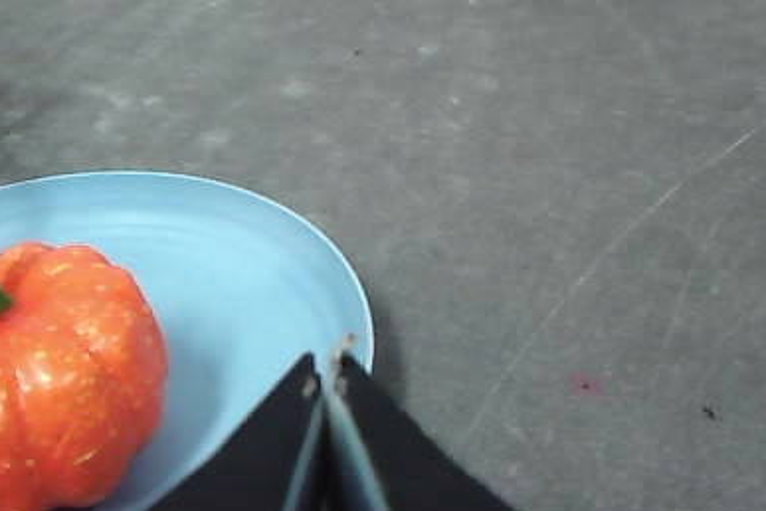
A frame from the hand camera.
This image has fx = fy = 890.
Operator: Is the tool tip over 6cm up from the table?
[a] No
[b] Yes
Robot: [b]
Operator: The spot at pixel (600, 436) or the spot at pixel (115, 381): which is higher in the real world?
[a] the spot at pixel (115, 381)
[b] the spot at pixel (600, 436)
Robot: [a]
